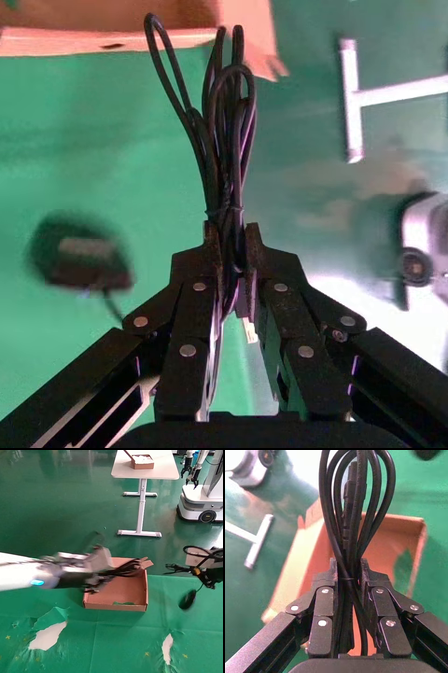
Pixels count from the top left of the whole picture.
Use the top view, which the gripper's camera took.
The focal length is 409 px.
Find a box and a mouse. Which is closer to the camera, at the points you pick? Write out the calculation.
Box: pixel (85, 37), depth ≈ 28.1 cm
Mouse: pixel (80, 264), depth ≈ 34.6 cm
Comparison: 28.1 < 34.6
Closer to the camera: box
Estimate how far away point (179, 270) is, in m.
0.122
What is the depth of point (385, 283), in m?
0.616
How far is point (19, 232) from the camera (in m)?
0.317
